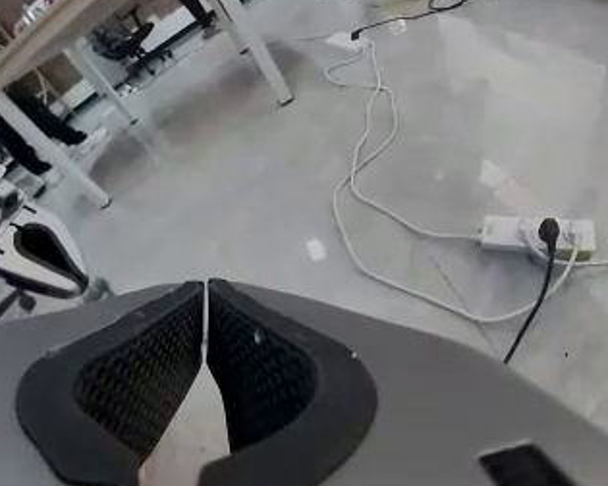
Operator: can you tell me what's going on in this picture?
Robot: it's a view past a gripper's dark textured fingers toward a shiny grey floor with white power strips and cables, plus table legs and someone's feet off to the left.
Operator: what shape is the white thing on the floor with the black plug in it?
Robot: a long rectangular block
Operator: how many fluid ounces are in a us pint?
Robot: 16 fluid ounces
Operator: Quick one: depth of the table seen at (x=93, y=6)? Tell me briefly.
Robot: From the viewpoint of this photo, the table seen at (x=93, y=6) is 52cm away.
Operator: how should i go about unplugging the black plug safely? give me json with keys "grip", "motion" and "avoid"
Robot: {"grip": "hold the plug body firmly and steady the power strip", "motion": "pull straight out of the socket", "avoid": "yanking the cord or touching the metal prongs"}
